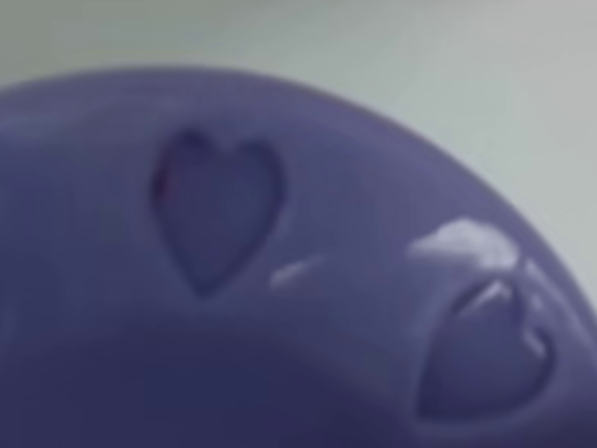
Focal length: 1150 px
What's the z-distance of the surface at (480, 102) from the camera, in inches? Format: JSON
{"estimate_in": 10.0}
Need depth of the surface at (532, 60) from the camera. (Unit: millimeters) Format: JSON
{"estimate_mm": 253}
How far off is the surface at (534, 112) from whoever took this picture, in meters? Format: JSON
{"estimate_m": 0.253}
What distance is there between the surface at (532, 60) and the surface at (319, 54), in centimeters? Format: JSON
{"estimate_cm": 4.6}
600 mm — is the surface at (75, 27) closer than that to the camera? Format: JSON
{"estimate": true}
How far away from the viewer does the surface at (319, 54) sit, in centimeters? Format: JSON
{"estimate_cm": 25.7}
